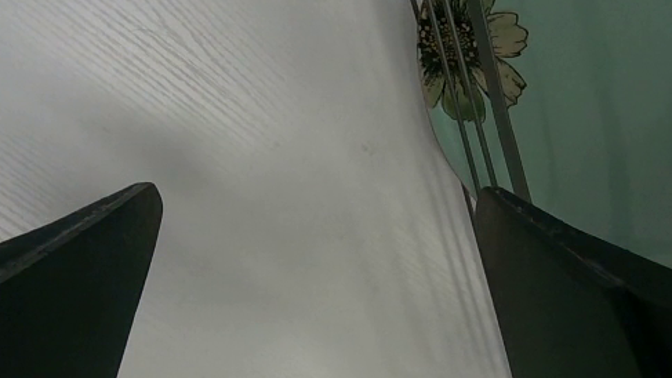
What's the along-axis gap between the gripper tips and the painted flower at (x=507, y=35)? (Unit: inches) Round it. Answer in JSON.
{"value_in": 5}

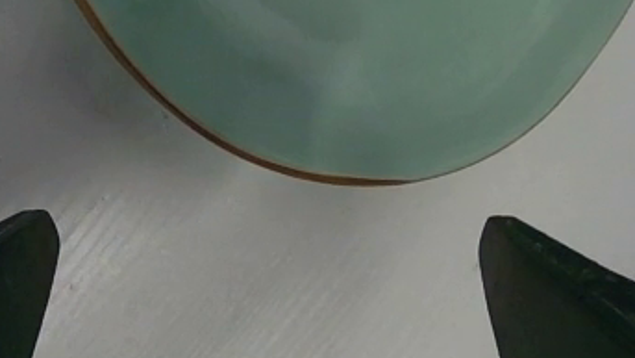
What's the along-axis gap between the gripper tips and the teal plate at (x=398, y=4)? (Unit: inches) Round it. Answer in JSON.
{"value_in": 3}

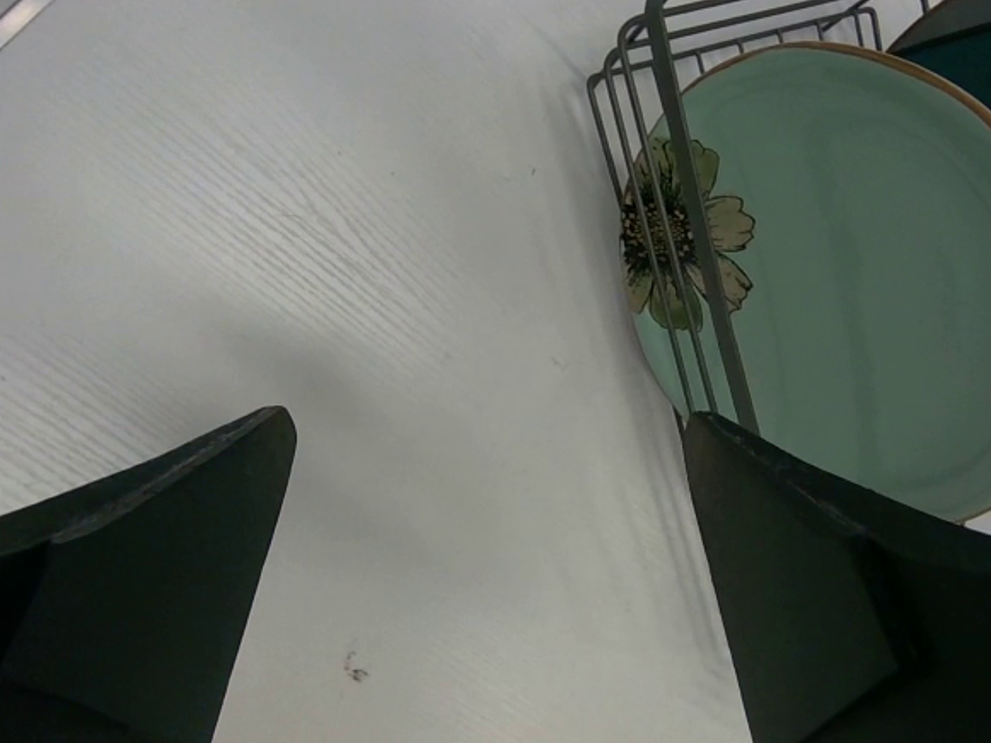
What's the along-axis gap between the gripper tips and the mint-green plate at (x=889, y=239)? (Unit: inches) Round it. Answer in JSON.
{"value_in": 4}

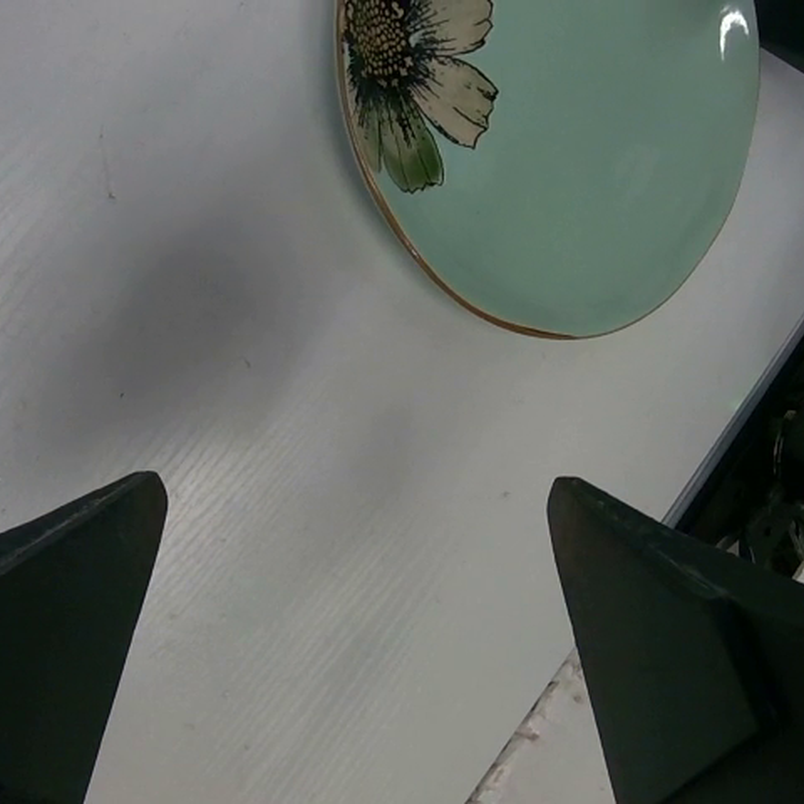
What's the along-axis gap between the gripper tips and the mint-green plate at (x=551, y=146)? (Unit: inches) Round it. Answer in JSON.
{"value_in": 6}

